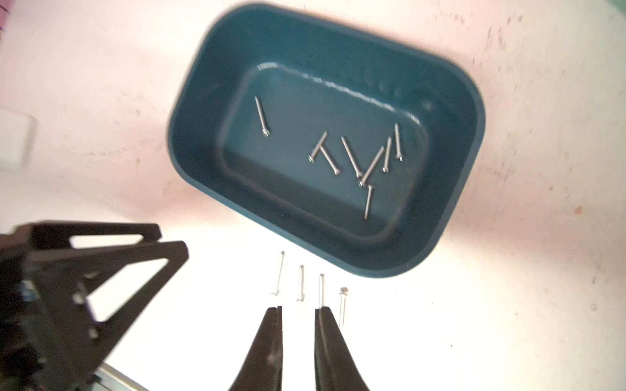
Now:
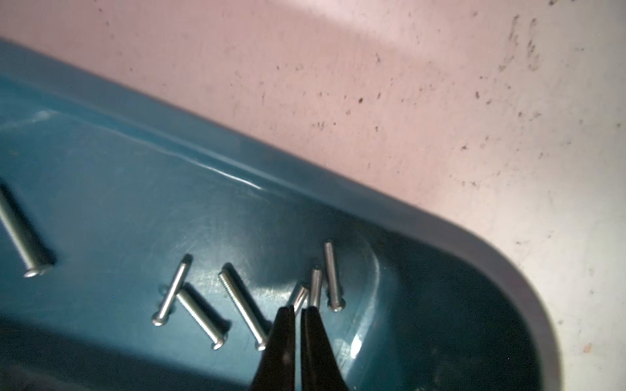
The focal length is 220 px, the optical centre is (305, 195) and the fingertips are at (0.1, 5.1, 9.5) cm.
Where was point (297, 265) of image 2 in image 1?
[379, 138]
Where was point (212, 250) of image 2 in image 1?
[338, 130]
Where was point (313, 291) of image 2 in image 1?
[388, 149]
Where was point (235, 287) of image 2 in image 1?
[347, 146]
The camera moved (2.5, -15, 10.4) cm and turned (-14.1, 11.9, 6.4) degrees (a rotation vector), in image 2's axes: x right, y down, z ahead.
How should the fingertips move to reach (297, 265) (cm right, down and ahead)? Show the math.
In image 1: (379, 138)
Lens distortion: small
With the camera's turn undone = (379, 138) rotated by (14.1, -11.9, -6.4) degrees = (325, 73)
Disparity in y = 73 - 265 = -192 px
Pixels from centre = 73 - 195 = -122 px
Depth = (focal length * move down - pixels from centre * move ahead) / disparity = (220 * (-15) - (-122) * 10.4) / (-192) = (-3300 - (-1268.8)) / (-192) = -2031.2 / (-192) = 10.6 cm
Right of the camera ≈ -0.4 cm
Down from the camera ≈ 3.2 cm
Offset = (right, down, depth) - fingertips = (-0.4, 3.2, 10.6) - (0.1, 5.1, 9.5) = (-0.5, -1.9, 1.1) cm
Would the fingertips close on that exact spot? no
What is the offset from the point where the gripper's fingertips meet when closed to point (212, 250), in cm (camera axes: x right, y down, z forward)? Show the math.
In image 1: (338, 130)
Lens distortion: small
With the camera's turn undone = (338, 130) rotated by (14.1, -11.9, -6.4) degrees = (282, 65)
Disparity in y = 65 - 250 = -185 px
Pixels from centre = 65 - 195 = -130 px
Depth = (focal length * move down - pixels from centre * move ahead) / disparity = (220 * (-15) - (-130) * 10.4) / (-185) = (-3300 - (-1352)) / (-185) = -1948 / (-185) = 10.5 cm
Right of the camera = (x - centre x) * depth / focal length = (212 - 305) * 10.5 / 220 = -4.4 cm
Down from the camera = (y - centre y) * depth / focal length = (250 - 195) * 10.5 / 220 = 2.6 cm
Offset = (right, down, depth) - fingertips = (-4.4, 2.6, 10.5) - (0.1, 5.1, 9.5) = (-4.5, -2.5, 1.0) cm
Would the fingertips close on that exact spot? no
